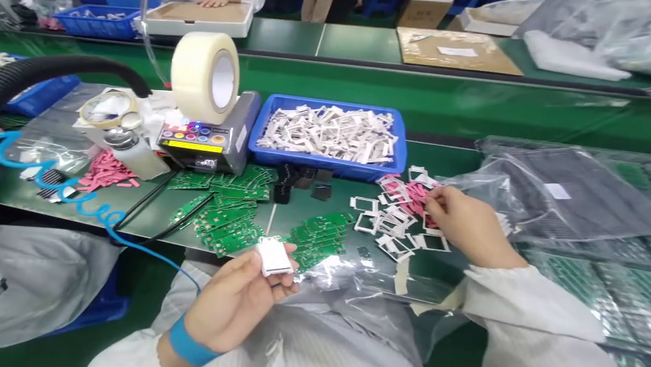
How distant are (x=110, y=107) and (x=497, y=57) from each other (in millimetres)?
1068

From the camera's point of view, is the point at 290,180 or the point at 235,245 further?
the point at 290,180

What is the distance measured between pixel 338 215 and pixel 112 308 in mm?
1043

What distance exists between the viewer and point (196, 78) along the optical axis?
0.613 ft

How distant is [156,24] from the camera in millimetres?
457

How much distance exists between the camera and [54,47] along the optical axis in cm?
57.4

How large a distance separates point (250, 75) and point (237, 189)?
2.271ft

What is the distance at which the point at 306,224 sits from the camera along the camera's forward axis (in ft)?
1.250

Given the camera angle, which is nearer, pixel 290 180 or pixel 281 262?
pixel 281 262

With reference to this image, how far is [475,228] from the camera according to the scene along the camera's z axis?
35.3 cm

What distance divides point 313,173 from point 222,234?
0.198 metres

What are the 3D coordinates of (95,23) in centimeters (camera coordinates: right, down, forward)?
(-69.9, -66.4, 46.3)

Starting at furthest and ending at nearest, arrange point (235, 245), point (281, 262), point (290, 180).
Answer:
point (290, 180)
point (235, 245)
point (281, 262)

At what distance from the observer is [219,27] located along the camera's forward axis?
0.524 meters

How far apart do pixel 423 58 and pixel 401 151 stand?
1.857ft

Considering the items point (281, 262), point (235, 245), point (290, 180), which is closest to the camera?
point (281, 262)

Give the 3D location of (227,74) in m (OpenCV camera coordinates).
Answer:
(-0.118, -0.182, 0.247)

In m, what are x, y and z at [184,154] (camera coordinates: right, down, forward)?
(-0.207, -0.053, 0.298)

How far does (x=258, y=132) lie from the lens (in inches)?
14.85

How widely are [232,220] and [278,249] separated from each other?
0.137m

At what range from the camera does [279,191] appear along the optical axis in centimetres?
37.8

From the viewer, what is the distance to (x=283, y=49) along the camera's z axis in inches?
56.19
